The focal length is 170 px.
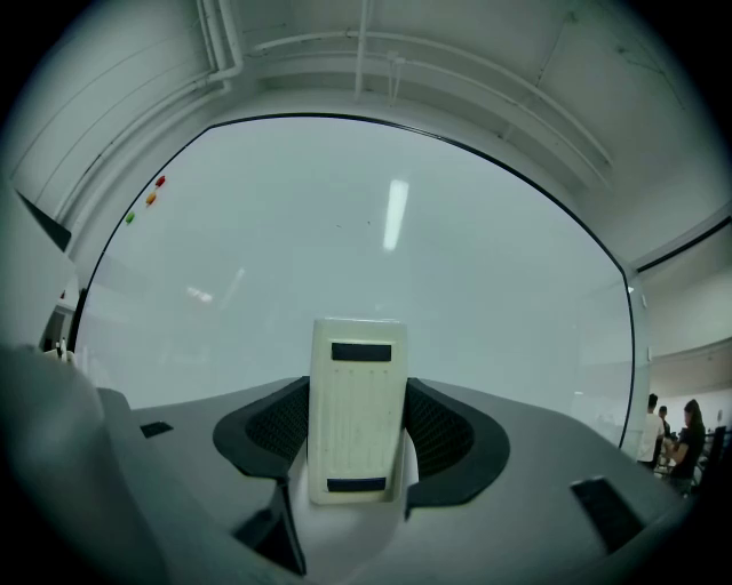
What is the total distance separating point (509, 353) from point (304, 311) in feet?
0.561

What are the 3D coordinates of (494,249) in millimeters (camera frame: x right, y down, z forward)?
(131, -44, 150)

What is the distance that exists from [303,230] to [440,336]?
14.7 cm

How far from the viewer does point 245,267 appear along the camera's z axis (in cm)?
13.4

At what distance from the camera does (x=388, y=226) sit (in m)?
0.152

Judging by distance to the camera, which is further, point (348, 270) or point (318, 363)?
point (348, 270)

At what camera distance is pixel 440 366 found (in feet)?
0.374

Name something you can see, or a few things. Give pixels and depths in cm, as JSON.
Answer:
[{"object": "white eraser", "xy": [357, 408], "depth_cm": 7.7}]

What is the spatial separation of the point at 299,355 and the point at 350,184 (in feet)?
0.572

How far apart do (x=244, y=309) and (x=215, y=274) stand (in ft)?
0.171

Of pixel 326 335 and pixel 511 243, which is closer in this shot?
pixel 326 335

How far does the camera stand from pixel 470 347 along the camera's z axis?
0.389 feet

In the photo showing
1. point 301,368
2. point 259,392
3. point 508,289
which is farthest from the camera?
point 508,289

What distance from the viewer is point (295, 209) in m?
0.156

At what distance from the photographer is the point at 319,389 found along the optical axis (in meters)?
0.079

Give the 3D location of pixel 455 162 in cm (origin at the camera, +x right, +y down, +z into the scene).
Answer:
(12.9, -18.6, 19.7)

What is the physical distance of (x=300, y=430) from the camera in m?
0.071

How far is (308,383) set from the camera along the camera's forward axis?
8.1cm
